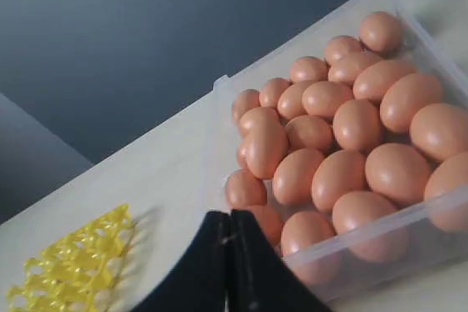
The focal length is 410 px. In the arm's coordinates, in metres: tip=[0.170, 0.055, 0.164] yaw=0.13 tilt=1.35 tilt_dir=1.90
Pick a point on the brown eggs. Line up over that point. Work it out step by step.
Brown eggs: at (358, 124)
Going straight down, the gripper lands: below the picture
Error right in the picture ~ 0.015 m
Error up in the picture ~ 0.203 m
Picture right, in the arm's axes = (cos(yaw), sin(yaw)) = (cos(0.13), sin(0.13)) = (0.992, 0.130)
Picture up, in the arm's axes = (-sin(yaw), cos(yaw)) = (-0.130, 0.992)
Move = error right * picture right + error up * picture up = 0.015 * (0.992, 0.130) + 0.203 * (-0.130, 0.992) = (-0.012, 0.203) m
New position = tip + move = (0.170, 0.055) + (-0.012, 0.203) = (0.158, 0.258) m
Distance to move = sqrt((-0.012)**2 + 0.203**2) = 0.203 m
Already lined up (within 0.02 m)? 0.203 >= 0.02, so no
